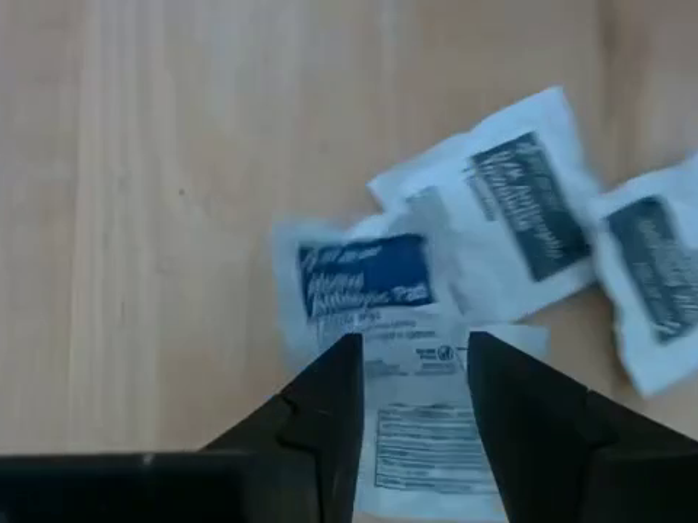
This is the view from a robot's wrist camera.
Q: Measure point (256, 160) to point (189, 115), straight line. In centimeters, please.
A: About 2.1 cm
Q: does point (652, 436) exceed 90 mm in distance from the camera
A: No
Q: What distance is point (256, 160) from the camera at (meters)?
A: About 0.124 m
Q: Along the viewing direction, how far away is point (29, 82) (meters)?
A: About 0.127 m
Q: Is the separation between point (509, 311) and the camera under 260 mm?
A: Yes
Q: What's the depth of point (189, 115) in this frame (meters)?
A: About 0.125 m
